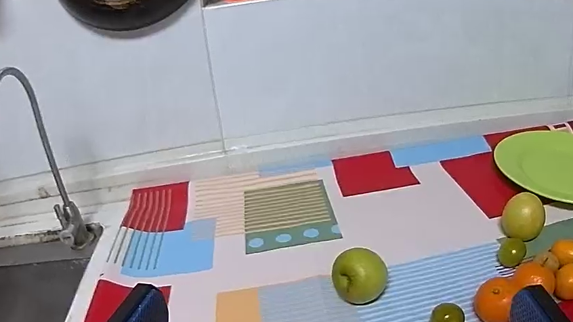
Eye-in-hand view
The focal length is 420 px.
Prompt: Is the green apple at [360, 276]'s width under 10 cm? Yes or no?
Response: yes

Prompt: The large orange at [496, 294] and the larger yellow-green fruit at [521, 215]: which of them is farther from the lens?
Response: the larger yellow-green fruit

